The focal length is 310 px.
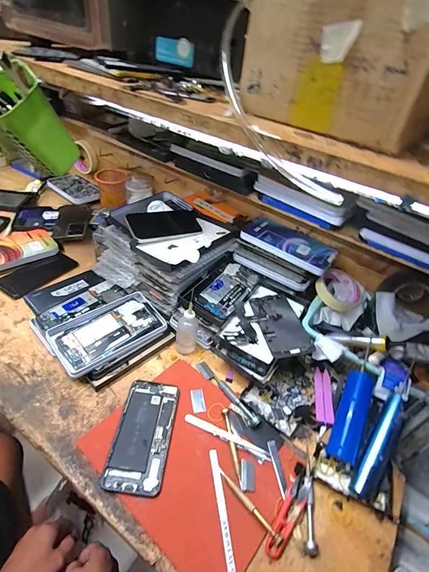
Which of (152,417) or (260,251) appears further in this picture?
(260,251)

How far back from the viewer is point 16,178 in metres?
0.943

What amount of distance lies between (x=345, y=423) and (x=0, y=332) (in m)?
0.584

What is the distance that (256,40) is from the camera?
0.930ft

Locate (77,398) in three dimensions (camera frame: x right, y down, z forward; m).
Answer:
(-0.210, 0.172, 0.478)

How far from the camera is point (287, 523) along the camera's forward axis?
0.381 metres

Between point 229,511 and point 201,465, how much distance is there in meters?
0.063

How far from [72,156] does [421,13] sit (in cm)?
46.3

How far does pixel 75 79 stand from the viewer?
0.373 meters

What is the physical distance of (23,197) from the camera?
2.889ft

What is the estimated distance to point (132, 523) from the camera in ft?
1.214

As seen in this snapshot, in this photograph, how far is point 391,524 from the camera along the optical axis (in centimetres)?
40.1

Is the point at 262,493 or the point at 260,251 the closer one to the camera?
the point at 262,493

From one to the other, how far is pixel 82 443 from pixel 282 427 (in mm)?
291

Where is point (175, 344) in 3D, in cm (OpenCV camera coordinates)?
(-7.1, 10.8, 57.2)

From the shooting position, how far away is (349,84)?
0.255 metres

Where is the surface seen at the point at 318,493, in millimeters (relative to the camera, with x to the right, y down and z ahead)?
(141, 280, 422)

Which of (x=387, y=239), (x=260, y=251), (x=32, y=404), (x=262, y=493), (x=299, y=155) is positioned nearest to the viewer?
(x=299, y=155)

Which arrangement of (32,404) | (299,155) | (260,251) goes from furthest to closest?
(260,251) → (32,404) → (299,155)

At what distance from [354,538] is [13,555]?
497 mm

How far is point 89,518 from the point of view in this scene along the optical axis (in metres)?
0.610

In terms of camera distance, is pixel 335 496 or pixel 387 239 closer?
pixel 335 496

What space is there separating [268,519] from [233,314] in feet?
0.996
